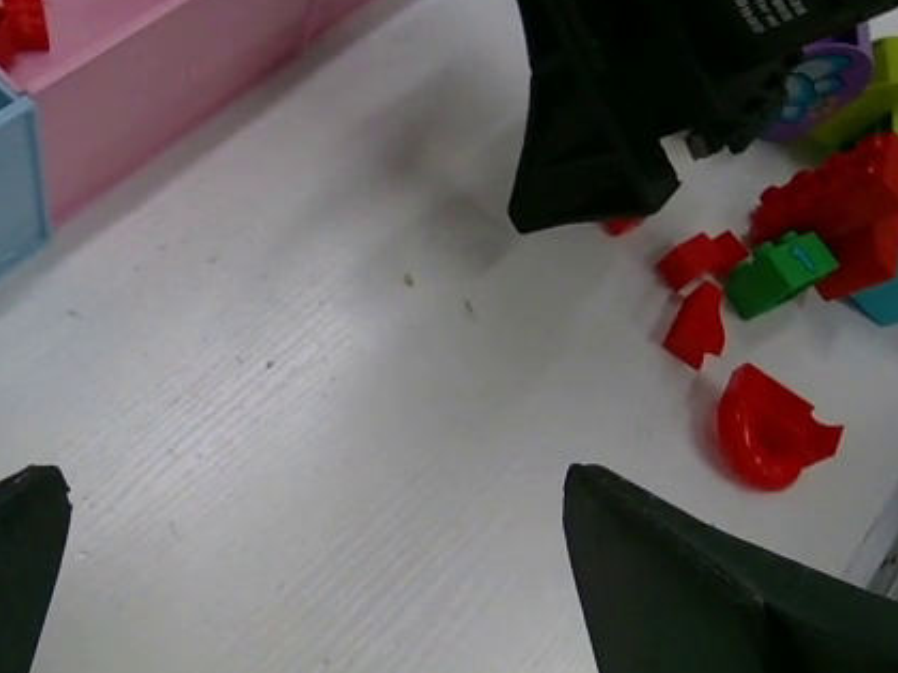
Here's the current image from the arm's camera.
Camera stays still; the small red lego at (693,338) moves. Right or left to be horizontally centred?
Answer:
Left
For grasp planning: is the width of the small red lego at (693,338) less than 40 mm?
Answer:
Yes
